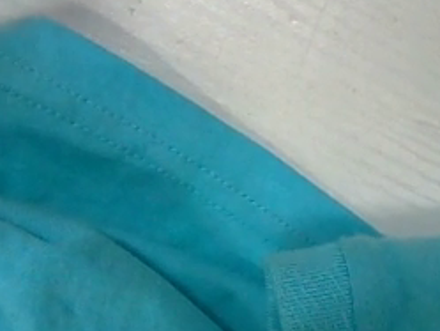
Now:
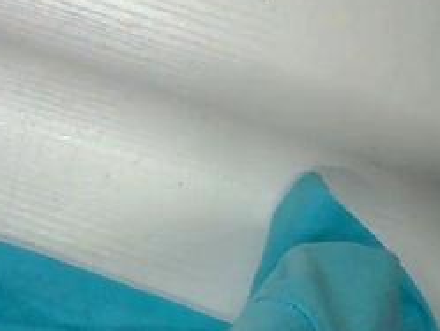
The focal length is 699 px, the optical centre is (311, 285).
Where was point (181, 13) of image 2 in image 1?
out of view
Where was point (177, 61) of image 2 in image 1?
out of view
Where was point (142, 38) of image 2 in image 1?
out of view
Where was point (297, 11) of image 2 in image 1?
out of view
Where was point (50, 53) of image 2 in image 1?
out of view
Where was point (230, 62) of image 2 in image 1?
out of view
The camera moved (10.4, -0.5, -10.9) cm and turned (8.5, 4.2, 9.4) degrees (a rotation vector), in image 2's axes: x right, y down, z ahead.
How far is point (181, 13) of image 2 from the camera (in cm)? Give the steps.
Match in image 1: out of view, so can't triangulate
Depth ≈ 28.4 cm
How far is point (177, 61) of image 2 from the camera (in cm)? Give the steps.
Match in image 1: out of view, so can't triangulate
Depth ≈ 28.5 cm
